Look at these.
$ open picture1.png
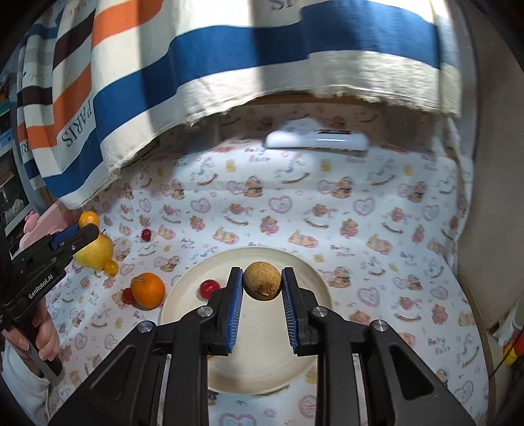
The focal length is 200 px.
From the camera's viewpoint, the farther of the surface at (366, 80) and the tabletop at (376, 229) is the tabletop at (376, 229).
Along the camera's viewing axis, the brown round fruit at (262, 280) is 4 inches out.
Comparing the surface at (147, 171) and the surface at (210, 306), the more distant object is the surface at (147, 171).
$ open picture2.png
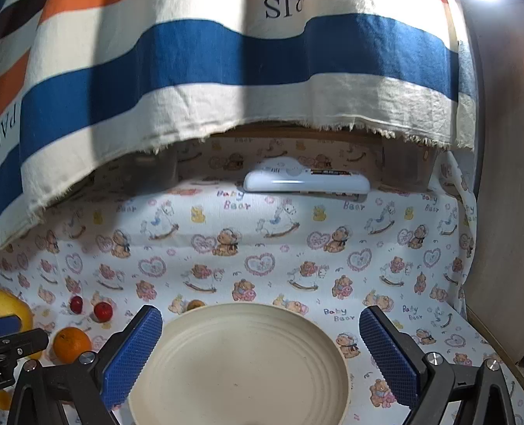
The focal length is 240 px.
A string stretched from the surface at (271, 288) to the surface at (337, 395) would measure 6 inches.
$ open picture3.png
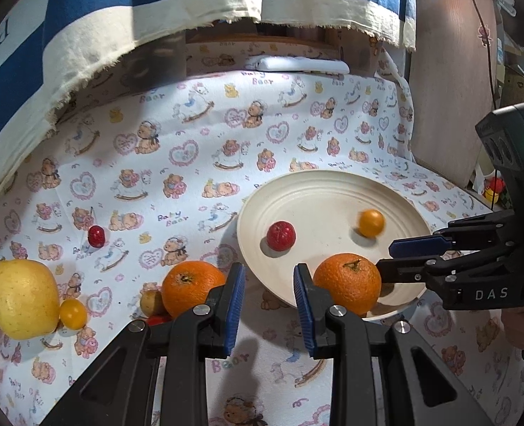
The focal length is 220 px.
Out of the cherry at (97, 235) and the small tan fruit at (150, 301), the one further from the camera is the cherry.
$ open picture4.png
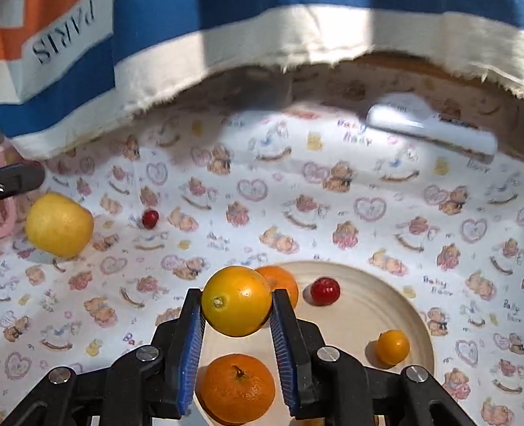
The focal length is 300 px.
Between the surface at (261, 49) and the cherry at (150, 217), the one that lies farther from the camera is the cherry at (150, 217).
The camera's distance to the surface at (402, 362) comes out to 8 inches.
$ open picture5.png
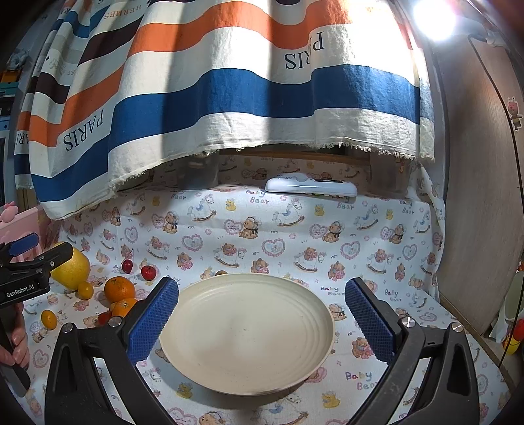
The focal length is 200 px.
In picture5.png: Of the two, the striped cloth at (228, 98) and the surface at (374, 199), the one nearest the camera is the striped cloth at (228, 98).
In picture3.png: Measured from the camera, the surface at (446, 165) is 13 inches away.
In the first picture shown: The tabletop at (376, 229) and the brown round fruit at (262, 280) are 10 inches apart.
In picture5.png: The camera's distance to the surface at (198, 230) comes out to 12 inches.
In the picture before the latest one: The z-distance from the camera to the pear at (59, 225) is 11 inches.
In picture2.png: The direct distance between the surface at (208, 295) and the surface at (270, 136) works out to 10 inches.
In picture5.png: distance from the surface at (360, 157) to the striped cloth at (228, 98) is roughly 14 inches
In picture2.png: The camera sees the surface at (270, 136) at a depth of 14 inches.
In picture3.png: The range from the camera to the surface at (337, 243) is 8 inches.
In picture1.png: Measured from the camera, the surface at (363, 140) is 8 inches away.
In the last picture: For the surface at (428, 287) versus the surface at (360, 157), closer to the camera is the surface at (428, 287).
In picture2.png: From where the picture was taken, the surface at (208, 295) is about 11 inches away.
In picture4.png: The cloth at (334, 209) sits 13 inches from the camera.
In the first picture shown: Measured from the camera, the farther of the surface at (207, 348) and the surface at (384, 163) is the surface at (384, 163).
